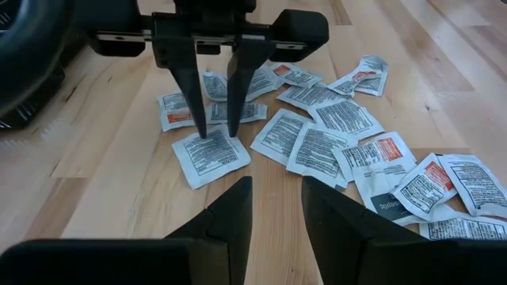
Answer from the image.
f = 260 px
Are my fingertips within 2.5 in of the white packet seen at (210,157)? no
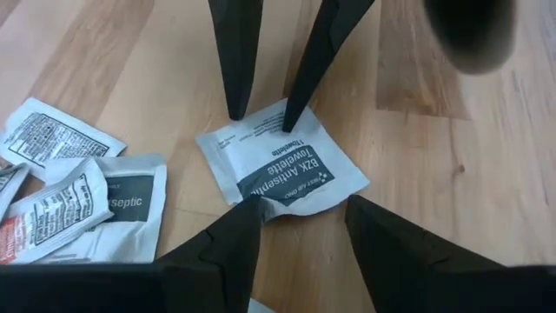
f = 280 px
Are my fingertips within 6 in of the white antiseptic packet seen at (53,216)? yes
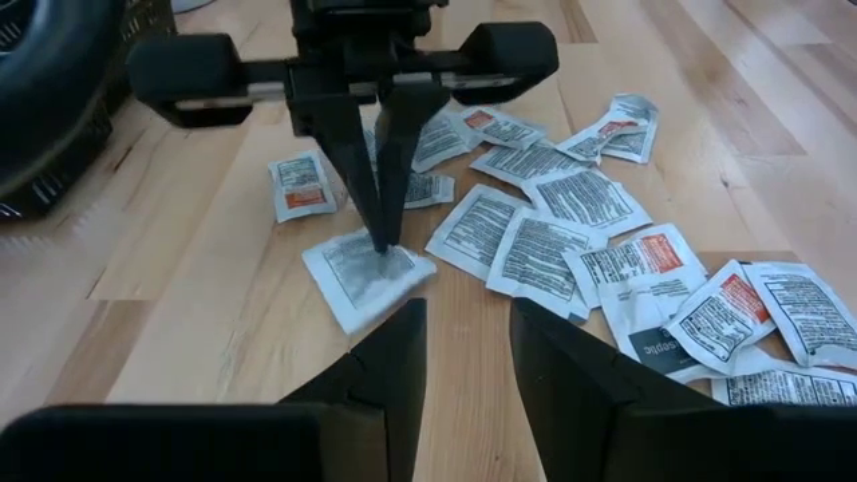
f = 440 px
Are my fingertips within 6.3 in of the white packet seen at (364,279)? yes
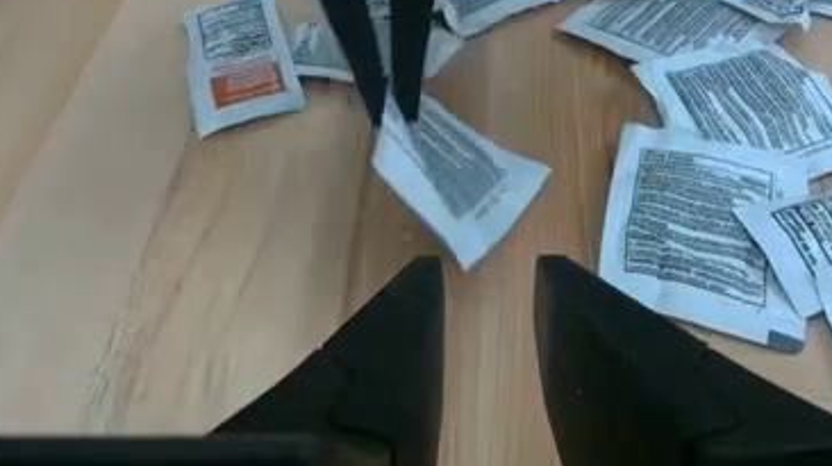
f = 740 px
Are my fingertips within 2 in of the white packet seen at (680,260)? no
